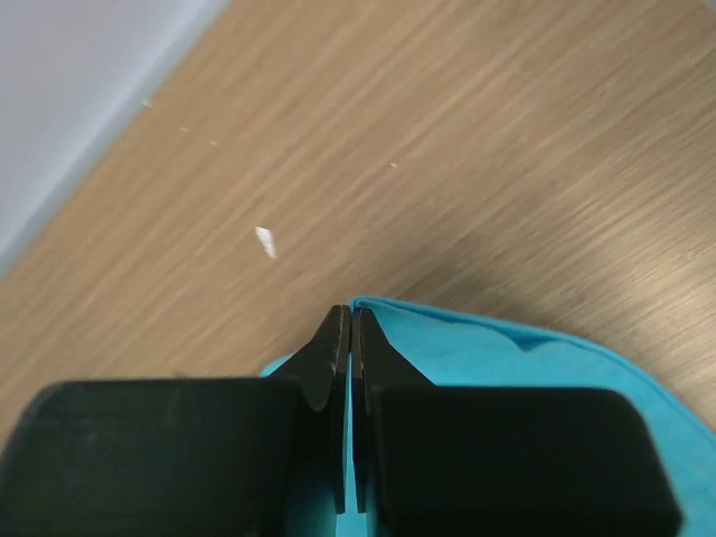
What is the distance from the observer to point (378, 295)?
30.4 centimetres

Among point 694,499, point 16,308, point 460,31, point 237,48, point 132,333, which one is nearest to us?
point 694,499

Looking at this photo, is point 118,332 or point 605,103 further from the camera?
point 118,332

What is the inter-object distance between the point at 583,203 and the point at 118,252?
0.397 m

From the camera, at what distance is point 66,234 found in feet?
1.476

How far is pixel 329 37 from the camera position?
0.328m

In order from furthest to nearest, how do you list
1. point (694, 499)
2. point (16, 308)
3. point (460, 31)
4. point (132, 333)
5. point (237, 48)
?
point (16, 308) > point (132, 333) > point (237, 48) > point (460, 31) > point (694, 499)

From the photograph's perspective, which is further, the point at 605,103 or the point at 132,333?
the point at 132,333

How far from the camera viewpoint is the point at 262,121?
0.351m

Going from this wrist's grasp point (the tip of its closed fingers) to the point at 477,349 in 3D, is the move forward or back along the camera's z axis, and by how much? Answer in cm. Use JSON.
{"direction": "forward", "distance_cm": 11.3}

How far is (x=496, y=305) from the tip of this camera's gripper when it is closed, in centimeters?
15.1

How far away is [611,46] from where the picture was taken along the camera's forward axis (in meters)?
0.250

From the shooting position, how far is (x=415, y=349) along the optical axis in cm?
27.2

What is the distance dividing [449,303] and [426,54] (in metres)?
0.169

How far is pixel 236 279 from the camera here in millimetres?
356

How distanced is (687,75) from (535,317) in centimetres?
15.4

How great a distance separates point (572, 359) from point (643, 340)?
0.128 feet

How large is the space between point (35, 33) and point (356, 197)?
287mm

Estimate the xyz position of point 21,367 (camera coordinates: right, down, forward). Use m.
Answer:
(-0.370, 0.109, 0.475)

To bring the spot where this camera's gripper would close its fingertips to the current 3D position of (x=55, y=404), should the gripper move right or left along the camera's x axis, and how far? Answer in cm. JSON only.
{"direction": "left", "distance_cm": 2.1}

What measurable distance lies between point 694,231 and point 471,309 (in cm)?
12.6

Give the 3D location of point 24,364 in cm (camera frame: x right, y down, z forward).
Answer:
(-36.6, 10.5, 47.3)

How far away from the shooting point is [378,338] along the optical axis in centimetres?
11.4

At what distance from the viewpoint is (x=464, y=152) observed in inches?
11.13

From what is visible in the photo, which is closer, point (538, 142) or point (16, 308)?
point (538, 142)

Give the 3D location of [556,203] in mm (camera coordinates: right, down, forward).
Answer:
(117, -39, 260)

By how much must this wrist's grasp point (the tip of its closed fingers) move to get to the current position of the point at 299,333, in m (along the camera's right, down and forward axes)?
(-0.043, 0.032, 0.180)
